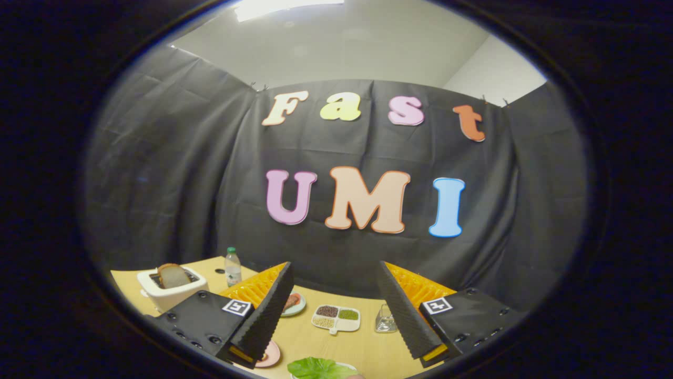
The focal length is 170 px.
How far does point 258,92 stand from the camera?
36.57 inches

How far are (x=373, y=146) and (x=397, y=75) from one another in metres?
1.429

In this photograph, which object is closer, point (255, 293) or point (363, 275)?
point (255, 293)

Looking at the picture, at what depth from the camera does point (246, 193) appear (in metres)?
0.845

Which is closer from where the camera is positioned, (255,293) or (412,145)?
(255,293)

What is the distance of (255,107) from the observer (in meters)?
0.893

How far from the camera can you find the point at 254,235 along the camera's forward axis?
814mm

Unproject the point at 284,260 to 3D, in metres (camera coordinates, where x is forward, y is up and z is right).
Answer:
(0.774, -0.367, -0.288)

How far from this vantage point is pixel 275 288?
0.092 metres

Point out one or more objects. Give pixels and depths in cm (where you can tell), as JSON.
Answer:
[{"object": "pink plate", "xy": [272, 353]}, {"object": "white tray", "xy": [348, 365]}, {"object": "wooden table", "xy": [363, 347]}, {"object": "white toaster", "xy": [172, 293]}, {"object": "small plastic bottle", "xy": [232, 267], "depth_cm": 45.6}, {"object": "leafy greens", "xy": [318, 368]}]

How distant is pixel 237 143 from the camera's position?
2.890ft

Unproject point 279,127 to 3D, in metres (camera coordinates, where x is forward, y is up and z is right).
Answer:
(0.855, 0.447, -0.348)

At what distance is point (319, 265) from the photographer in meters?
0.742

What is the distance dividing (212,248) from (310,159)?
2.764 ft

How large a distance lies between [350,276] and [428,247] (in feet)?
1.254

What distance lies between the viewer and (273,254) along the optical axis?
78.6cm

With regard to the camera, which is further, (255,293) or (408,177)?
(408,177)

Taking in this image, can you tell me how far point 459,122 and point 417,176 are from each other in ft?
1.487
